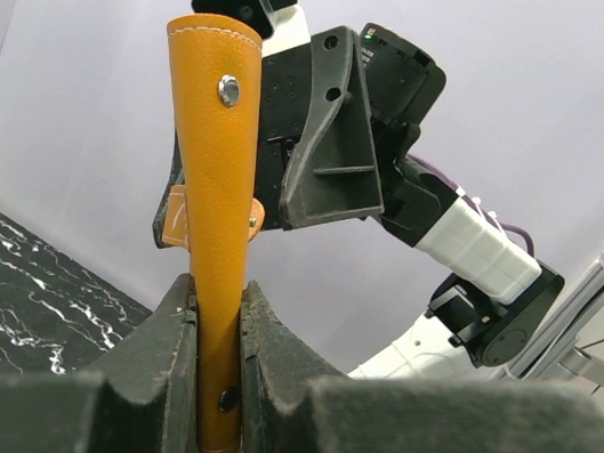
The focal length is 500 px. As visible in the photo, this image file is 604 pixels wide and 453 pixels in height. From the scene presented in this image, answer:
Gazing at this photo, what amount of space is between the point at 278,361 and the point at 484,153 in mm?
731

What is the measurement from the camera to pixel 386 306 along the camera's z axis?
83.6 cm

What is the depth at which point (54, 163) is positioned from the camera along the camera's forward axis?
0.87 metres

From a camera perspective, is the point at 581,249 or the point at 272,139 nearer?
the point at 272,139

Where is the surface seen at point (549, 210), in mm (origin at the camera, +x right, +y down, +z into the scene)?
(349, -23, 761)

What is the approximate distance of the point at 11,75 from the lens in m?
0.84

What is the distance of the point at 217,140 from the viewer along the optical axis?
0.11 meters

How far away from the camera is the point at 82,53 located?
2.673 ft

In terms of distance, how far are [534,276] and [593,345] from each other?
370mm

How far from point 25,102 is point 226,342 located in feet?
3.03

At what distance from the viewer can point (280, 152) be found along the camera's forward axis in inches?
11.35

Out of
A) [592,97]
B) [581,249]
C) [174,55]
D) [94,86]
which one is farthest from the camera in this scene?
[94,86]

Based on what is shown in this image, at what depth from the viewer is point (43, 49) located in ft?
2.70

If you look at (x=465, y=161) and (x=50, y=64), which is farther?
(x=50, y=64)

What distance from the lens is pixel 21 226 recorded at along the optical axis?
85.7 centimetres

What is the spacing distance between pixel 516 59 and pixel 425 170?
40.7cm

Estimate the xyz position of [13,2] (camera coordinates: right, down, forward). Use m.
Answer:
(-0.513, -0.401, 0.810)

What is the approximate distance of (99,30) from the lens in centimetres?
80.1

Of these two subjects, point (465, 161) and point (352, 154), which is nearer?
point (352, 154)

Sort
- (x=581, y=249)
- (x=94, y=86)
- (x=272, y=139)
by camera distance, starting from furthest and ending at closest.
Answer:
1. (x=94, y=86)
2. (x=581, y=249)
3. (x=272, y=139)

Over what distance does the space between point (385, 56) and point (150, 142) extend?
0.59m

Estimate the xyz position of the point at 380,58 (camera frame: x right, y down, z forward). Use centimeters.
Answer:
(5.1, -11.2, 34.1)

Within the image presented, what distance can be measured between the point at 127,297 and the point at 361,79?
2.334 ft
